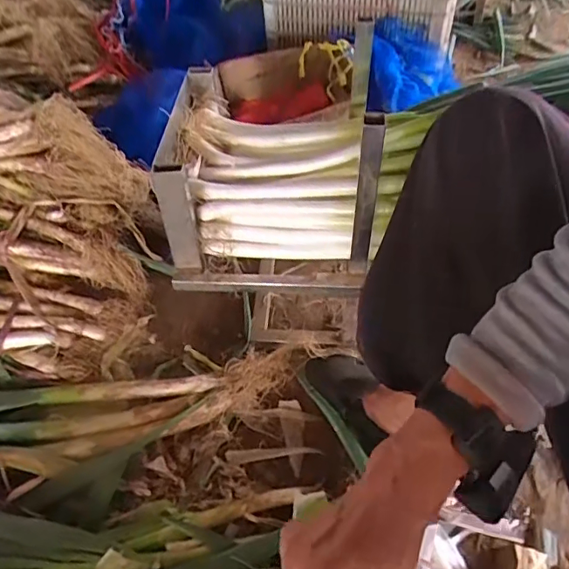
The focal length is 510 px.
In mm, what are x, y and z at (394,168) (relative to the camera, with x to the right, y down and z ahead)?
(154, -163, 721)

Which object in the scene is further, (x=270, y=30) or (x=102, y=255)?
(x=270, y=30)

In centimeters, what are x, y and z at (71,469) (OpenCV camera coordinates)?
(-32.0, 27.9, 77.1)

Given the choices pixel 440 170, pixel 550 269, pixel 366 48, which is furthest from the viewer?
pixel 366 48

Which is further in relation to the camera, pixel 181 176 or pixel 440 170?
pixel 181 176

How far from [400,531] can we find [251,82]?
1.18 meters

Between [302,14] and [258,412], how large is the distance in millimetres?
1078

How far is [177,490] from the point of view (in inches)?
29.85

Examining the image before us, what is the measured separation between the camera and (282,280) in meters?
0.76

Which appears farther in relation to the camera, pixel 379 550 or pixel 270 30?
pixel 270 30

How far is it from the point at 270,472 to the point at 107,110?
2.977 feet

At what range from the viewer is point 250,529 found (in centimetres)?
70.6

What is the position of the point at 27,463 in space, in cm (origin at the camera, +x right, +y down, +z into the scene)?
(-38.2, 26.6, 76.1)

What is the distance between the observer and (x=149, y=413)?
32.07 inches

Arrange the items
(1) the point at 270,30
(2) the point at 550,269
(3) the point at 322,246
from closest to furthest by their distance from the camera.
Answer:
(2) the point at 550,269 < (3) the point at 322,246 < (1) the point at 270,30

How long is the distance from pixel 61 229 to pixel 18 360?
0.24m

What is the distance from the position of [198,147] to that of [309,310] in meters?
0.39

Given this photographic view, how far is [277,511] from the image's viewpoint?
28.31 inches

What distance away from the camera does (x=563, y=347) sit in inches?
13.66

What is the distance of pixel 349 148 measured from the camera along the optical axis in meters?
0.72

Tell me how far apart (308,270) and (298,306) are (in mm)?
237

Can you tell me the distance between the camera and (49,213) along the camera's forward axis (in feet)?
3.13

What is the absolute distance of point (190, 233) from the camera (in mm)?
742
